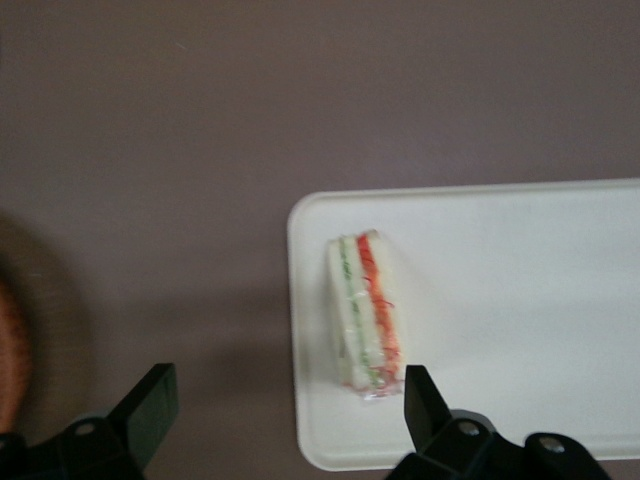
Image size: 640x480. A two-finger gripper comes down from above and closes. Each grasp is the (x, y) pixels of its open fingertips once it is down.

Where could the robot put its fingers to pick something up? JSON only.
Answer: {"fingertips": [[324, 362], [421, 325]]}

